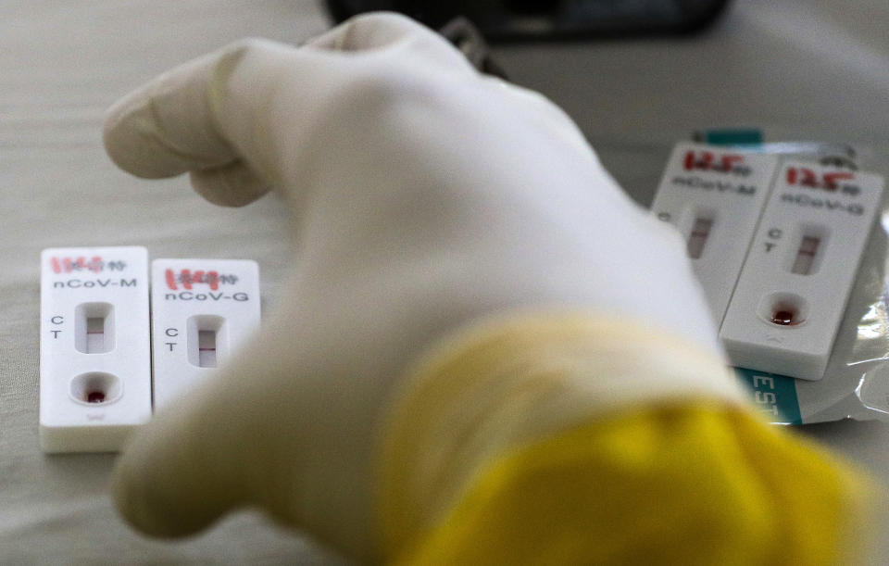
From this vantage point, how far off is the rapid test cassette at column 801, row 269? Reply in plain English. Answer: The depth is 43.4 cm.
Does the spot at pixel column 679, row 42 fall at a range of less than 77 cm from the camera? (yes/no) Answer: Yes
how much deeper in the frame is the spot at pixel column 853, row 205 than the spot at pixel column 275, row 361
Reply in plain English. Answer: Close to 15.1 cm.
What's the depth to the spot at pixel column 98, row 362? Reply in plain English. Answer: Somewhere near 38.6 cm.
